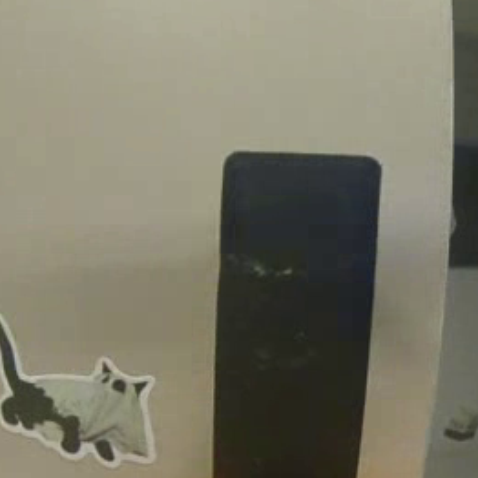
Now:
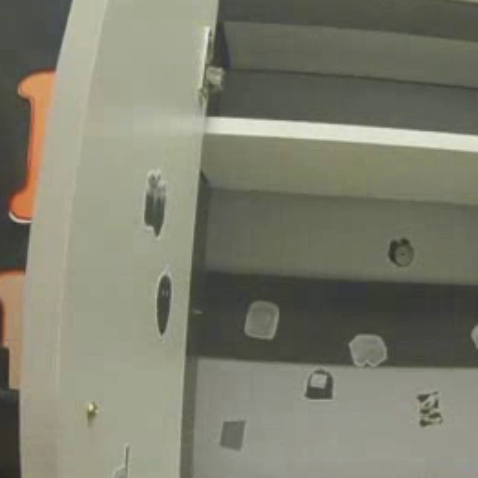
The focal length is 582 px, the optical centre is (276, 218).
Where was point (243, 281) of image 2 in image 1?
hidden
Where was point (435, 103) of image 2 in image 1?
out of view
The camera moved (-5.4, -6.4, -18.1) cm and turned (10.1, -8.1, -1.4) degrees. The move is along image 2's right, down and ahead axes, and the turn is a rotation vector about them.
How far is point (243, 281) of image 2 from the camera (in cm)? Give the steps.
Same point in image 1: hidden, so can't triangulate
Estimated depth: about 66.7 cm
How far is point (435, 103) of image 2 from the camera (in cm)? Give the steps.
Same point in image 1: out of view, so can't triangulate
Estimated depth: about 68.0 cm
